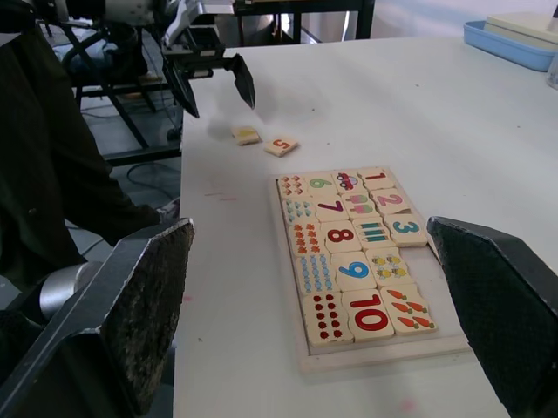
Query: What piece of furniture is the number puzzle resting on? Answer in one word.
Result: Table
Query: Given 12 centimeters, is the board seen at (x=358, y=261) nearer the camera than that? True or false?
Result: False.
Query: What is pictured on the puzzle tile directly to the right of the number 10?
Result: Orange carrots with green tops
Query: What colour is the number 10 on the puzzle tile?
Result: The number 10 is red.
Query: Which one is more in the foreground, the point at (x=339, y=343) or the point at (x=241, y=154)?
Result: point at (x=339, y=343)
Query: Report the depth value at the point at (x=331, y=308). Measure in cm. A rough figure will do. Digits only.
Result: 23
